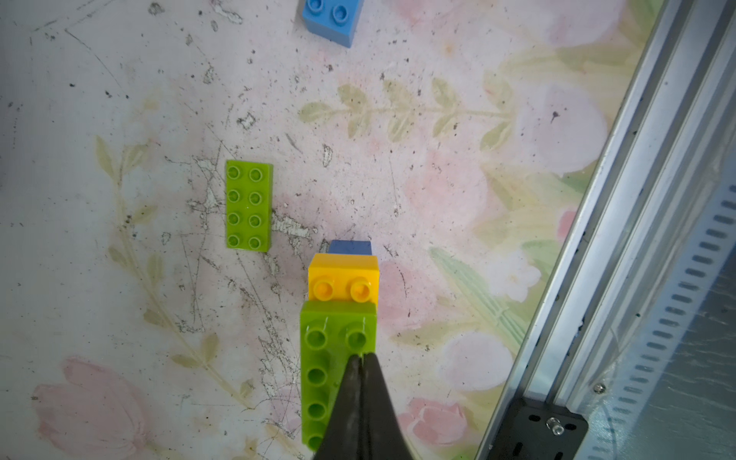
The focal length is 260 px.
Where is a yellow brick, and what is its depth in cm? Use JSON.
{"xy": [343, 275], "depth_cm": 11.3}
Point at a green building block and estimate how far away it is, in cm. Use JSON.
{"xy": [249, 183], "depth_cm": 19.1}
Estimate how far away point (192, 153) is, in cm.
19.6
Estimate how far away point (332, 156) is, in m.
0.197
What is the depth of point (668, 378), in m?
0.232
